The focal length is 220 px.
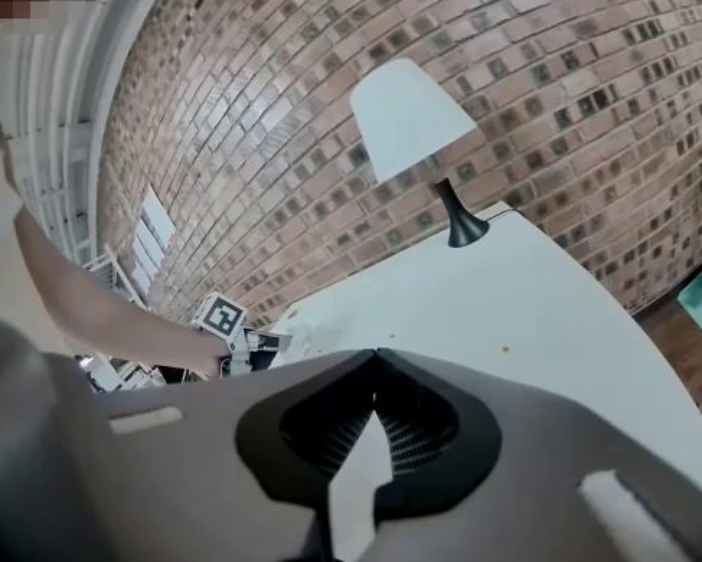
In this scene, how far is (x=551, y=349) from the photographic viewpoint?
0.15 metres

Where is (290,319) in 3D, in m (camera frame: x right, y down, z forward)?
(-0.202, 0.130, 0.729)

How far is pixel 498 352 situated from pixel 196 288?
1.39 meters

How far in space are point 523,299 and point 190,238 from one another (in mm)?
1220

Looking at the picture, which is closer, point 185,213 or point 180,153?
point 180,153

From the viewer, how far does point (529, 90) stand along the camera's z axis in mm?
274

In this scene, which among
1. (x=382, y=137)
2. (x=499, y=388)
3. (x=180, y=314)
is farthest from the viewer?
(x=180, y=314)

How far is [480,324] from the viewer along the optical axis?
233mm

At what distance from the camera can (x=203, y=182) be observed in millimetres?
716

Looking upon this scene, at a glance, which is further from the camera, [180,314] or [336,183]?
[180,314]

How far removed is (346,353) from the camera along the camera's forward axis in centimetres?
10.4

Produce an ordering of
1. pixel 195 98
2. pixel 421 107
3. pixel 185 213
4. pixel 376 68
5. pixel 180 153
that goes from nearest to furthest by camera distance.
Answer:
pixel 421 107
pixel 376 68
pixel 195 98
pixel 180 153
pixel 185 213

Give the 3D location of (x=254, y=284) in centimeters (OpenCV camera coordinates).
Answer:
(-41.4, 2.3, 91.1)

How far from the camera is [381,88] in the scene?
0.845 ft

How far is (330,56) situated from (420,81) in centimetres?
32.6

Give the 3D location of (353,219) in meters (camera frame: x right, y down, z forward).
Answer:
(0.007, -0.176, 0.605)

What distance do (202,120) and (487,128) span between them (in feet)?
3.02

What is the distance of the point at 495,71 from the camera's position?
0.923 ft

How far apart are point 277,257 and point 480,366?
0.73m

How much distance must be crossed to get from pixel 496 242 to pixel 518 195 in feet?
0.75

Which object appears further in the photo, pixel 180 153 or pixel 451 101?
pixel 180 153

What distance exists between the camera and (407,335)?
31.2 cm

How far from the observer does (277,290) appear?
0.88 m
